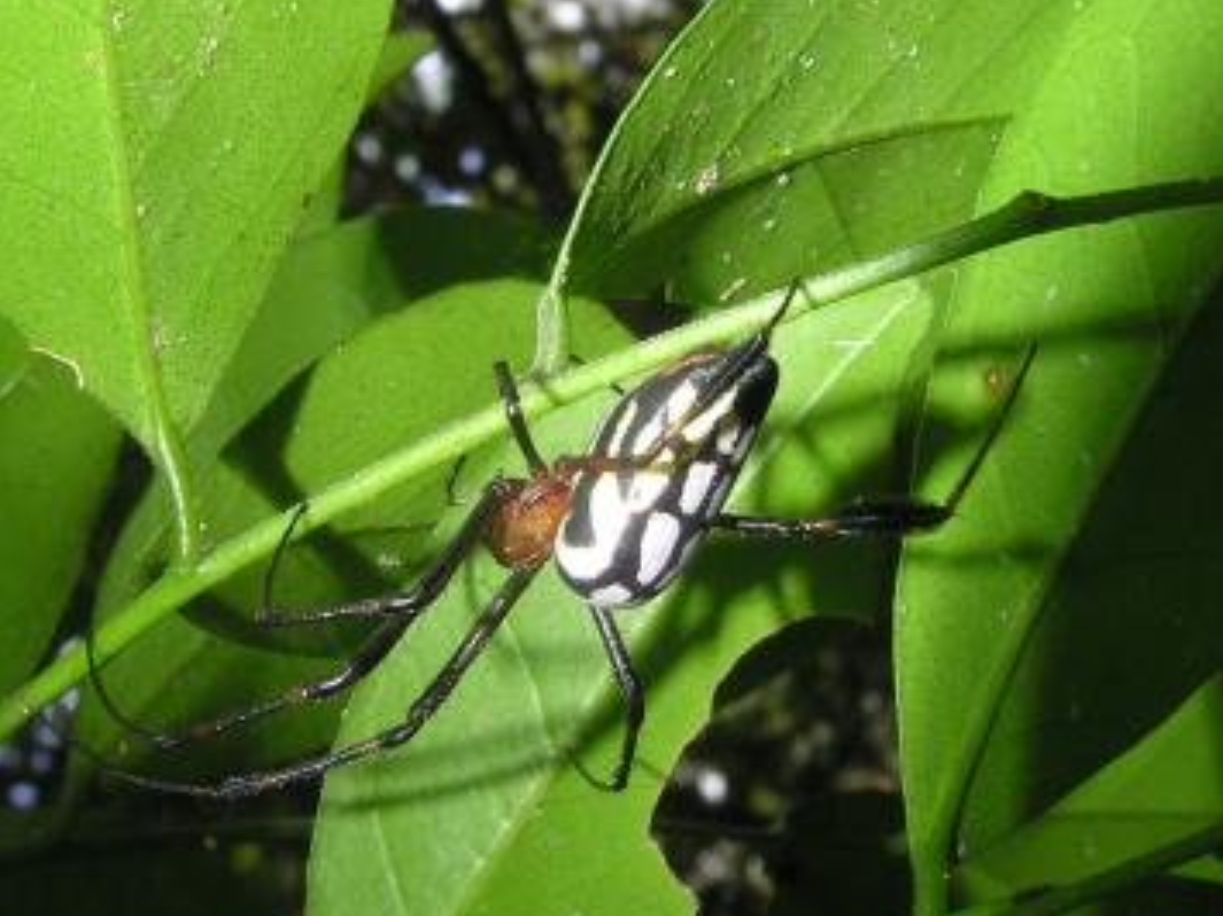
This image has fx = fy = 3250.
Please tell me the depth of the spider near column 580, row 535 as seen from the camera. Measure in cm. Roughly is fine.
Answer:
17 centimetres or so.
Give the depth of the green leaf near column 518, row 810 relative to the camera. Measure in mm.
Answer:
Somewhere near 163 millimetres.
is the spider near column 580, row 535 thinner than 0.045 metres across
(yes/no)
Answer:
yes
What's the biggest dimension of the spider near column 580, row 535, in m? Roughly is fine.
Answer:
Roughly 0.05 metres at its longest.
